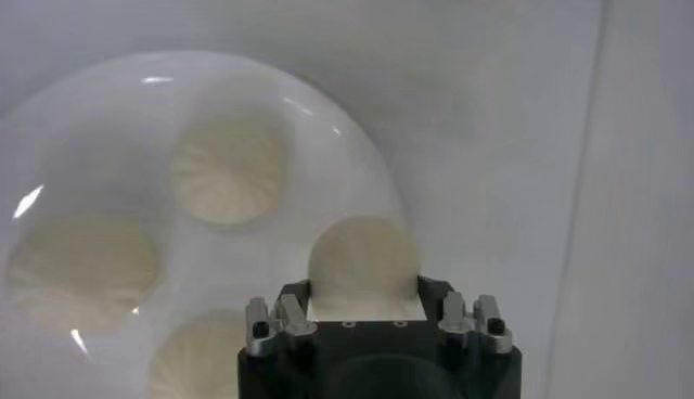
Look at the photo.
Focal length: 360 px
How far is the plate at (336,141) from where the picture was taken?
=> 28.3 cm.
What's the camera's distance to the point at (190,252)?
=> 25.9 cm.
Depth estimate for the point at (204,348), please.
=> 26.2 cm.
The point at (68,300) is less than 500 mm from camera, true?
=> Yes.
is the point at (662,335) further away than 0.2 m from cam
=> Yes.
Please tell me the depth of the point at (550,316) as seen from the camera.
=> 36.7 cm.
